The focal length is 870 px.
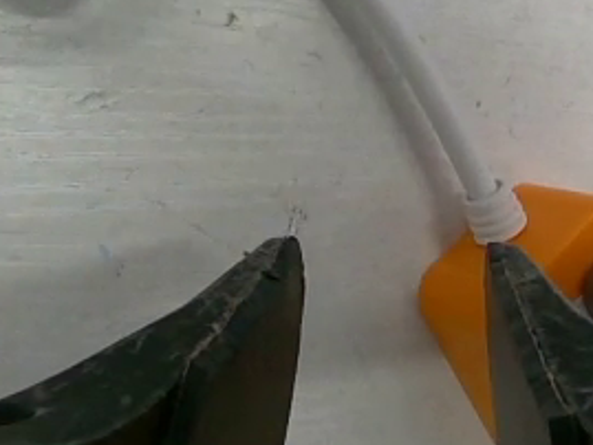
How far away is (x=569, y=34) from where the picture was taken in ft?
0.742

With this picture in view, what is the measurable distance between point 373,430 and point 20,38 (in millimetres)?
118

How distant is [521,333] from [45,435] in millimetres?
53

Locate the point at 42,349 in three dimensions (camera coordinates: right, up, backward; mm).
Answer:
(-46, -23, -170)

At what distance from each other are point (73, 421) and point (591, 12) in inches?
7.76

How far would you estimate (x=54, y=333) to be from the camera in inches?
6.72

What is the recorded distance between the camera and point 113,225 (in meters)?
0.174

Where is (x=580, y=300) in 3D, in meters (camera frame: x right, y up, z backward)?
(0.066, -0.018, -0.195)

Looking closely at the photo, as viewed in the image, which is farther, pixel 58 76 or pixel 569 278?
pixel 569 278

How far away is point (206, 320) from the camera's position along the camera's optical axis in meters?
0.109

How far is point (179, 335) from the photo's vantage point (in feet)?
0.340

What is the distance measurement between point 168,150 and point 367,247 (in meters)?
0.053

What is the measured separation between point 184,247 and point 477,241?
71 millimetres

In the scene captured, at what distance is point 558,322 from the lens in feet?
0.332

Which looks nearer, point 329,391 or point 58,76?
point 58,76

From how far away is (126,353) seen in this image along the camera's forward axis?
9.9 cm

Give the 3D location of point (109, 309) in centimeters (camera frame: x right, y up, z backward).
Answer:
(-3.5, -1.7, -17.5)

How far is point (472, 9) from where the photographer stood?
20.9cm

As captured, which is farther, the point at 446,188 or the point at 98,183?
the point at 446,188

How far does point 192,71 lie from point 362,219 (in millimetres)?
53

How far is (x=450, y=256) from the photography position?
21.1 centimetres
